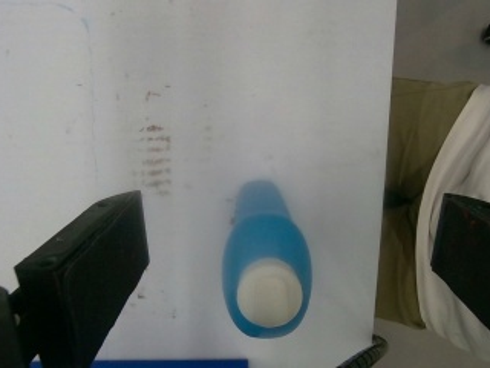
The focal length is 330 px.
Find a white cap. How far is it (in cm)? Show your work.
Pixel: (270, 290)
Opposite edges: (253, 263), (283, 324)
Span in the image = sqrt((283 - 253)**2 + (324 - 263)**2) = 68 px
Real span ~ 3.4 cm
Distance from the camera = focal length * real span / span in the image = 330 * 3.4 / 68 = 16.5 cm
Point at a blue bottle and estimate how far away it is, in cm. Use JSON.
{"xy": [265, 262], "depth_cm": 16.0}
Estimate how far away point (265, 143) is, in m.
0.336
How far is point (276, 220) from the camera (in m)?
0.188
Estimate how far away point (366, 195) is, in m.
0.346
